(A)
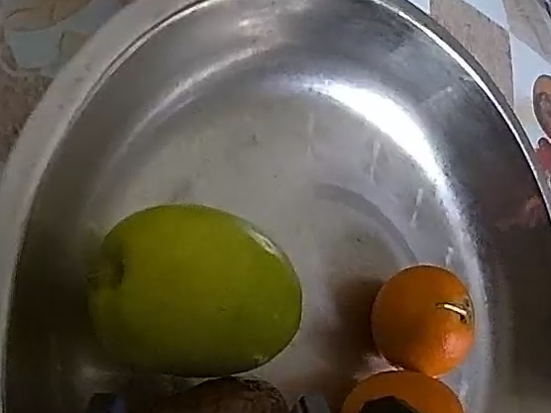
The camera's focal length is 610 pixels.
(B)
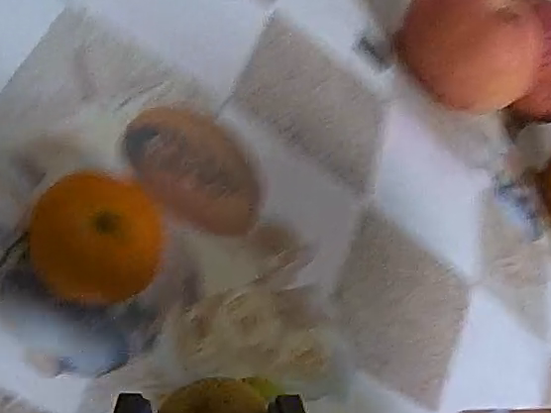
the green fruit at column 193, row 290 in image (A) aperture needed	5.0 centimetres
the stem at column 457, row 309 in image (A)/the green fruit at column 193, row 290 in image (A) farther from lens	the stem
